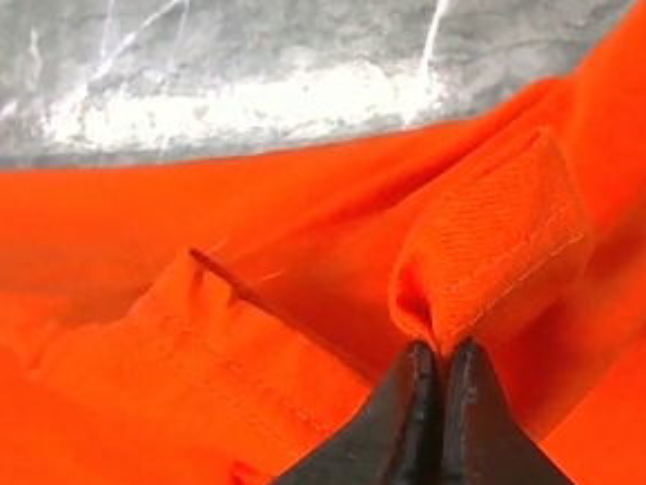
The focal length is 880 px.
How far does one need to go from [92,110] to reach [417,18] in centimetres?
11.3

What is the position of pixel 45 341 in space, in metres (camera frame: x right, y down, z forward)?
(-0.081, 0.030, 0.276)

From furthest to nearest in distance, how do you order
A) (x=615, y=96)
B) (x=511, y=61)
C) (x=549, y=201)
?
1. (x=511, y=61)
2. (x=615, y=96)
3. (x=549, y=201)

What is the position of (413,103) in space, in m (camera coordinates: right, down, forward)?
(0.028, -0.043, 0.270)

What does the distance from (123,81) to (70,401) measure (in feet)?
0.345

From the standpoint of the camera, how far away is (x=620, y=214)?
193mm

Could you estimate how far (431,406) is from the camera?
0.115 meters

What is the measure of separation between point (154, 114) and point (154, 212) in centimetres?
3.3

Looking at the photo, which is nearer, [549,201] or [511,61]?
[549,201]

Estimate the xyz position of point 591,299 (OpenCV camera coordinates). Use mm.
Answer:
(59, 12, 186)

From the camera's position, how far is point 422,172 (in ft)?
0.851

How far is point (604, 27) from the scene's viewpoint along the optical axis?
0.817ft

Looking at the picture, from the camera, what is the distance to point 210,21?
0.289 m

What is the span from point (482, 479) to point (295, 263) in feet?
0.601

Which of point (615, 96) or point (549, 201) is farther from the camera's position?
point (615, 96)

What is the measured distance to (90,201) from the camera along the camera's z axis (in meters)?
0.298

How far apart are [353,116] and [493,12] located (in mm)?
54

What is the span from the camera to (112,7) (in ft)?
0.983

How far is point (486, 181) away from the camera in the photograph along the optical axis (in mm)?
159

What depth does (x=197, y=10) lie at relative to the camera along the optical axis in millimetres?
290

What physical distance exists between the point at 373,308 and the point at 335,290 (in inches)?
0.51

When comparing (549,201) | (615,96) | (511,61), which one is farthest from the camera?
(511,61)
